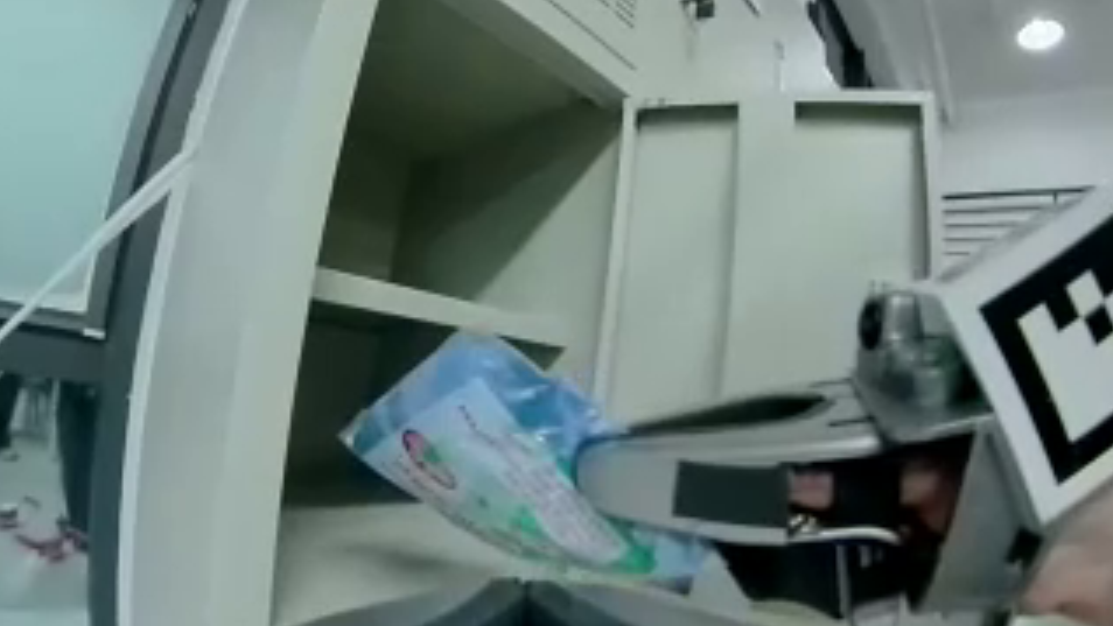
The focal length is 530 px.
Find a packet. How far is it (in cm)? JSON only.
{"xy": [488, 452], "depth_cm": 18.9}
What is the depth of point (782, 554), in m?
0.187
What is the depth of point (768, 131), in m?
0.394
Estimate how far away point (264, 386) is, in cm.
24.4
